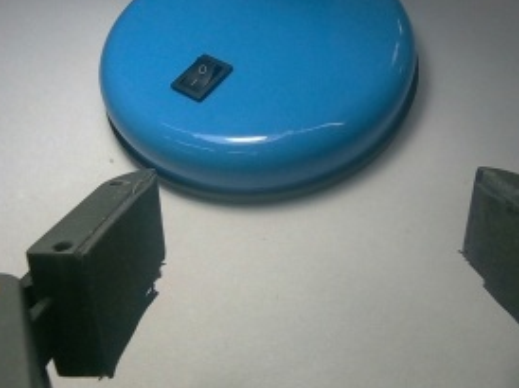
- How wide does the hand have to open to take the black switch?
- 2 cm
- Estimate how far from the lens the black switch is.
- 16 cm
